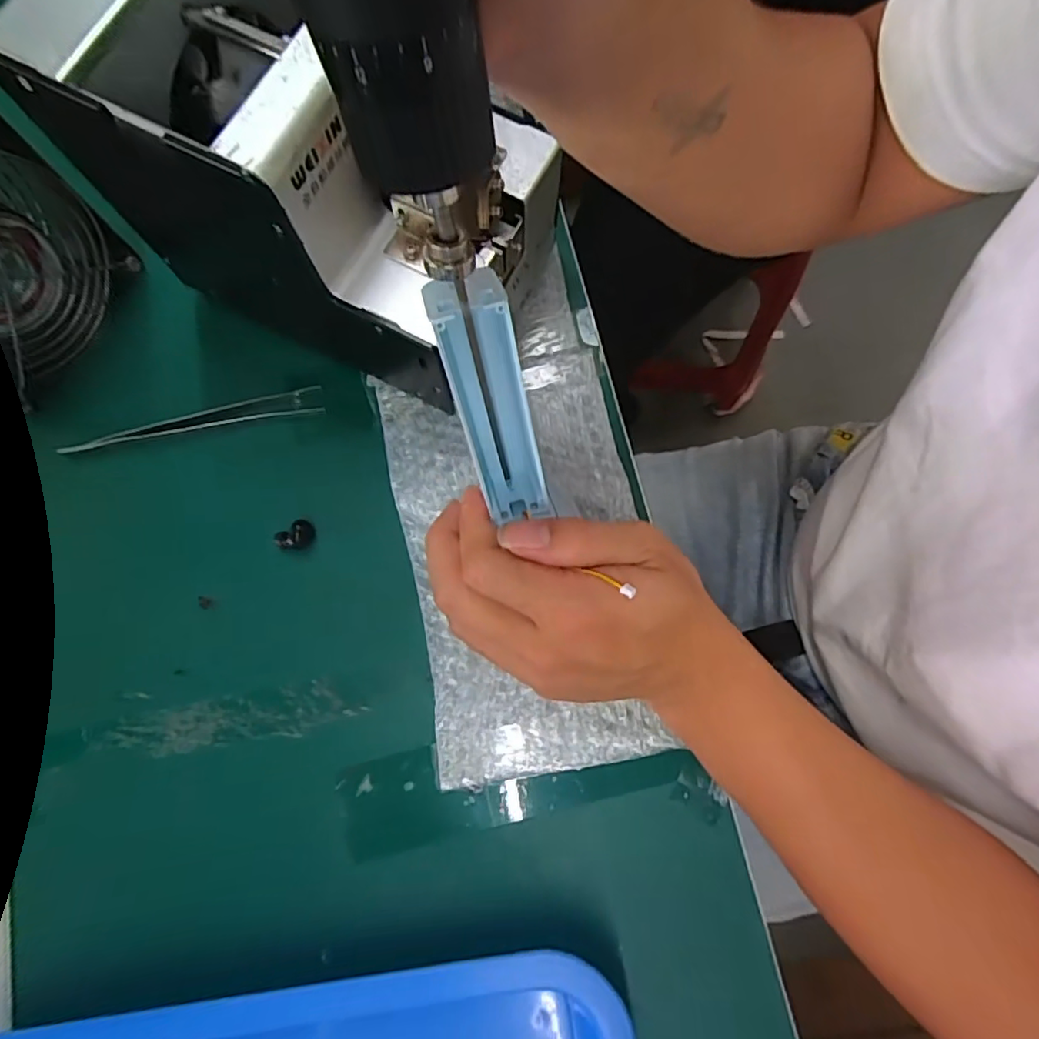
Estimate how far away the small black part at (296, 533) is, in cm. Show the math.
Edge pixels: (274, 536), (316, 536)
True span across the view ≈ 2.2 cm
Apparent span = 316 - 274 = 42 px
Focal length ≈ 580 px
Depth = focal length × true span / apparent span = 580 × 2.2 / 42 = 30.4 cm
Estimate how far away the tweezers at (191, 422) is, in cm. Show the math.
Edge pixels: (60, 447), (323, 405)
True span across the view ≈ 14.8 cm
Apparent span = √((323 - 60)² + (447 - 405)²) = 266 px
Depth = focal length × true span / apparent span = 580 × 14.8 / 266 = 32.3 cm
